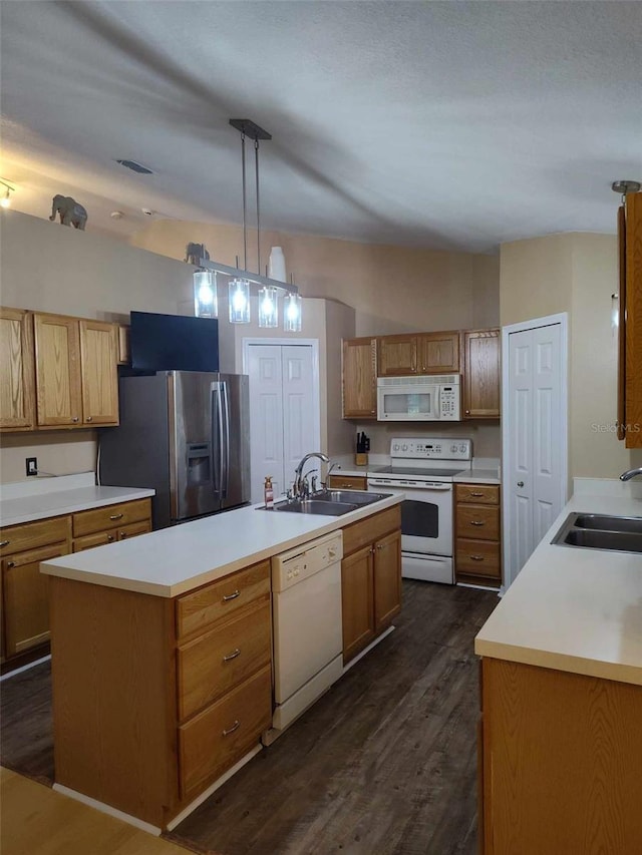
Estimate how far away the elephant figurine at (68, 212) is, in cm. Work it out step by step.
Opposite edges: (51, 206), (87, 217)
Physical span ~ 26.9 cm
Span in the image = sqrt((87 - 51)**2 + (217 - 206)**2) = 38 px
Focal length ~ 570 px
Depth = focal length * physical span / span in the image = 570 * 26.9 / 38 = 403.5 cm
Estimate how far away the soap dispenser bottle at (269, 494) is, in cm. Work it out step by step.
Opposite edges: (268, 475), (269, 508)
Physical span ~ 18.1 cm
Span in the image = sqrt((269 - 268)**2 + (508 - 475)**2) = 33 px
Depth = focal length * physical span / span in the image = 570 * 18.1 / 33 = 312.6 cm
